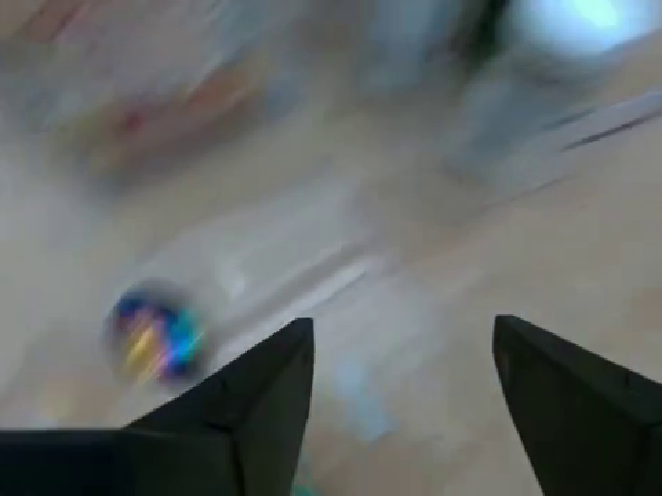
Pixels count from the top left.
Q1. Is it the case that the point at (7,382) is closer to the camera than the point at (58,37)?
a: Yes b: No
A1. a

Q2. Under 0.03 metres from the camera, the point at (182,418)?
a: Yes b: No
A2. b

Q3. In the actual world, the point at (477,433) is how far from the point at (407,179)?
a: 0.079 metres b: 0.138 metres c: 0.045 metres
A3. b

Q4. What distance is the point at (22,343) from the camera at?
a: 0.105 metres b: 0.213 metres c: 0.431 metres d: 0.874 metres
A4. b

Q5. Who is nearer to the camera, the point at (477,433) or the point at (407,179)?
a: the point at (477,433) b: the point at (407,179)
A5. a

Q6. How far from the camera would you say the point at (650,54) is?
a: 0.300 metres b: 0.173 metres
A6. a

